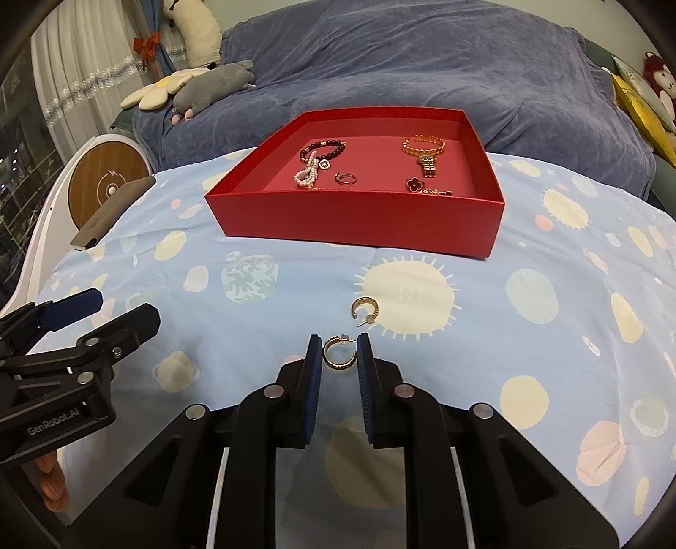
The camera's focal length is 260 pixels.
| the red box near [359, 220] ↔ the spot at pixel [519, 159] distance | 28.3 centimetres. |
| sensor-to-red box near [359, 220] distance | 18.0 centimetres. |
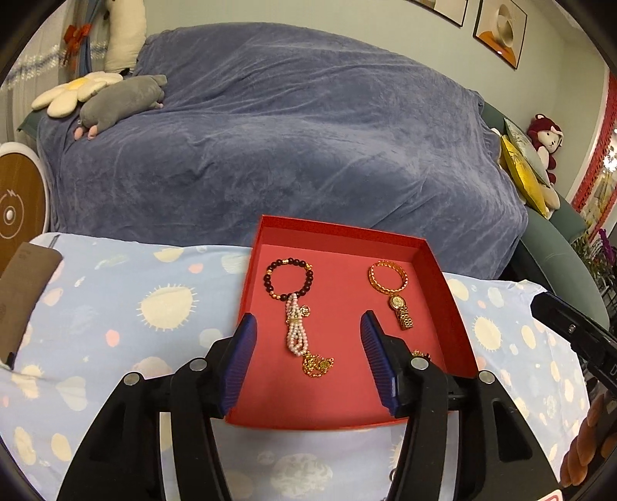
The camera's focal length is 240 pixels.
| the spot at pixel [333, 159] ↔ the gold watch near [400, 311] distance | 51.6 centimetres. |
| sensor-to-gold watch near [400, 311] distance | 27.4 centimetres. |
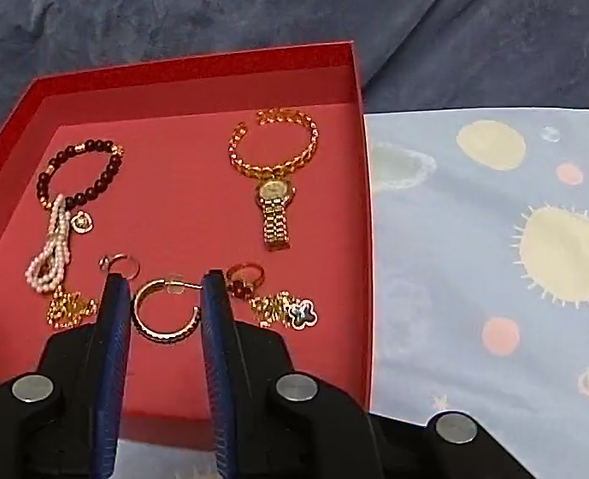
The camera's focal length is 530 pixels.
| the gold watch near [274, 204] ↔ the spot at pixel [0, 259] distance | 17.9 centimetres. |
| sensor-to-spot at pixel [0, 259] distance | 30.1 centimetres. |
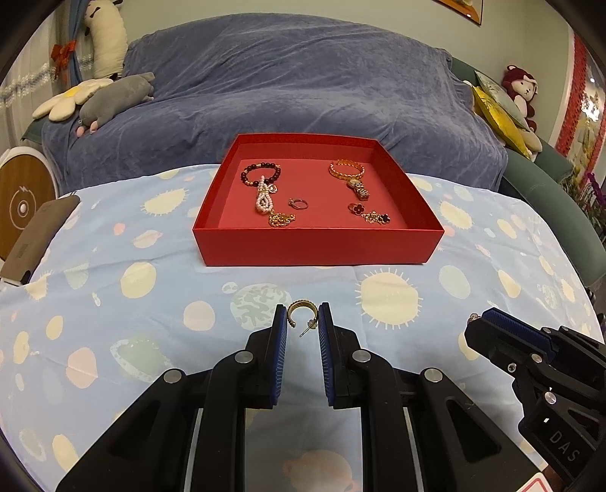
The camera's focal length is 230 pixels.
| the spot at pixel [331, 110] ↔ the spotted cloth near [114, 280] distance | 77.2 centimetres. |
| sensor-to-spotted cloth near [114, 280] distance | 19.0 centimetres. |
